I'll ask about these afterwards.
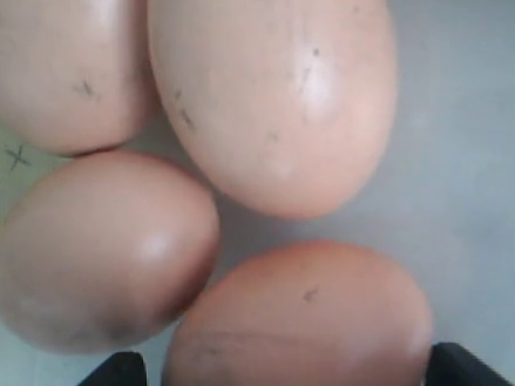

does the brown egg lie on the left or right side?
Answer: Left.
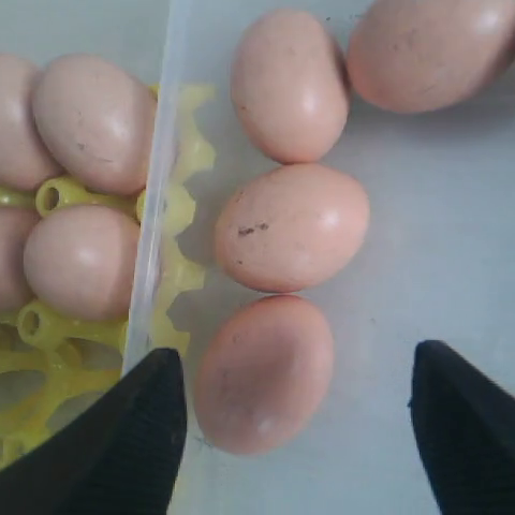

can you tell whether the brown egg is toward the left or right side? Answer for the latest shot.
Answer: Left.
